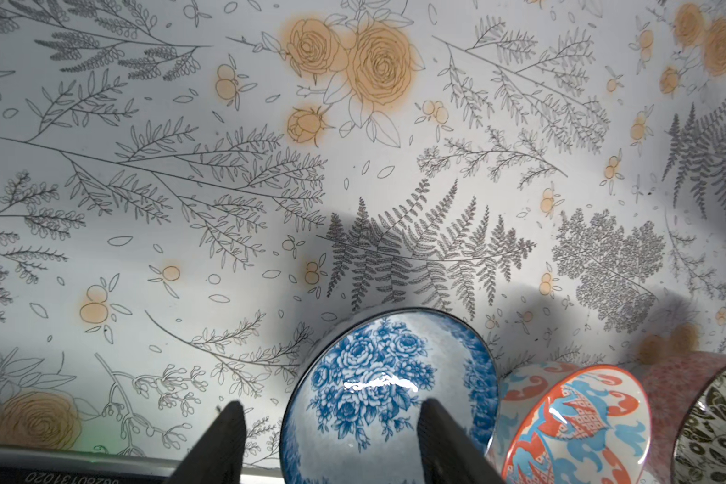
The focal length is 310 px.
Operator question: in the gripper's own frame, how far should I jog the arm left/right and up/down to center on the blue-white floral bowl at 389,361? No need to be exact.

4cm to the right, 7cm down.

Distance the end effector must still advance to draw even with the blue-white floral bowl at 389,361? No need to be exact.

Roughly 8cm.

